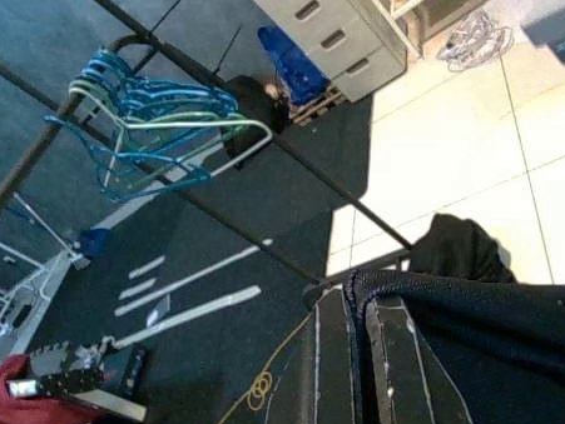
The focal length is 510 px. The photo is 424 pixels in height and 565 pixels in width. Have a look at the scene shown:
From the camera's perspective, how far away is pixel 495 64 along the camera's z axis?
58.40 inches

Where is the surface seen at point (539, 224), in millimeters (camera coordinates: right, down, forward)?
(553, 27, 1062)

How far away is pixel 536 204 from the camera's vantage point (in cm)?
109.3

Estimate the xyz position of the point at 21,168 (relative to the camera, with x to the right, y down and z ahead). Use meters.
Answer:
(-0.315, -0.054, 0.637)

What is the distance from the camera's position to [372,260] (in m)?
1.183

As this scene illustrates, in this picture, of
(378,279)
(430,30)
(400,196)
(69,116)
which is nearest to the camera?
(378,279)

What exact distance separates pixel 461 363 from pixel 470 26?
1809 millimetres

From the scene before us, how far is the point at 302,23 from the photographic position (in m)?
1.737

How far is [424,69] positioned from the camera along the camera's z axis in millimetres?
1760

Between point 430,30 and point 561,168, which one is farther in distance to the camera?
point 430,30

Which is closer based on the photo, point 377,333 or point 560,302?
point 377,333

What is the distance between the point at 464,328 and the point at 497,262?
1034mm

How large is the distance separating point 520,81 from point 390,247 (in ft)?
1.918

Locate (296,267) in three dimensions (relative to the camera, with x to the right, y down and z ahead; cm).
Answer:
(3.6, 13.6, 127.0)

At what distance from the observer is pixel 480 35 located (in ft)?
5.270

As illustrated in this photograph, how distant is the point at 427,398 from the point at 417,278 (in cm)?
4.1

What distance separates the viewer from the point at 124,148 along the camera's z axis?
821 mm

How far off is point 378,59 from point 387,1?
200 millimetres

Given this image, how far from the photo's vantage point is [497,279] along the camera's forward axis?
1028 millimetres

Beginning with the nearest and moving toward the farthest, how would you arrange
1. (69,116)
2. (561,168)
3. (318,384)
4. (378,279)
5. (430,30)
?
(318,384) → (378,279) → (69,116) → (561,168) → (430,30)

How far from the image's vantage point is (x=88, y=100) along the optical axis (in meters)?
0.789

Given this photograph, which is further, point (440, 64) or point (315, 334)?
point (440, 64)

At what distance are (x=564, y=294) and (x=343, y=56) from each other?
1.809 meters
